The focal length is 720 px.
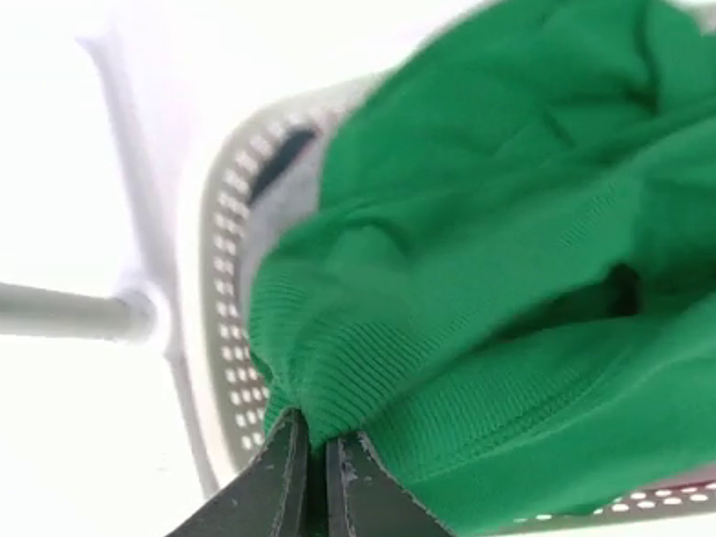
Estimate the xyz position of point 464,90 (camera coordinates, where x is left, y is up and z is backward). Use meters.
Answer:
(-0.049, 0.082, -0.341)

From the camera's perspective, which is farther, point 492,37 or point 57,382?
point 57,382

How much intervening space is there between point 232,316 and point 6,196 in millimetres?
212

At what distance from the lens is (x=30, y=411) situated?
17.62 inches

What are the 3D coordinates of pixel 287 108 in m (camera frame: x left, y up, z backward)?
(0.036, 0.082, -0.373)

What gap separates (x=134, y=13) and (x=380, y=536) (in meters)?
0.472

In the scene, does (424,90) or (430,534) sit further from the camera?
(424,90)

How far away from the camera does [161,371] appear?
16.53 inches

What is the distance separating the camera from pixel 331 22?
45.7cm

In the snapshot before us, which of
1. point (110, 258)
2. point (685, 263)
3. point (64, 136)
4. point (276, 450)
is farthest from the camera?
point (64, 136)

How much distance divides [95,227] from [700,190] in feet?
1.149

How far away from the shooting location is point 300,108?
37.5 cm

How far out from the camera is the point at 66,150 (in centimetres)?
47.1

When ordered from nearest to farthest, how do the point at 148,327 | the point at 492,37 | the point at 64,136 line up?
the point at 492,37 → the point at 148,327 → the point at 64,136

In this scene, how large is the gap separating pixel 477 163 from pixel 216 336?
0.152 m

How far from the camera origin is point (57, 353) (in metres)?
0.451

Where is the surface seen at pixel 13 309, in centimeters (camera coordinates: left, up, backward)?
(15.0, -1.8, -30.5)

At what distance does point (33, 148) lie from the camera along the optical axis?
476 mm

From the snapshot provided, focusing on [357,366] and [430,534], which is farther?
[357,366]

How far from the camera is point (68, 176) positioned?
1.537 feet

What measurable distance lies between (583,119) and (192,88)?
253 mm

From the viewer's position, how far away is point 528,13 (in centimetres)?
33.0

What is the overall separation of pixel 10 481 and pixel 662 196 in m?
0.412
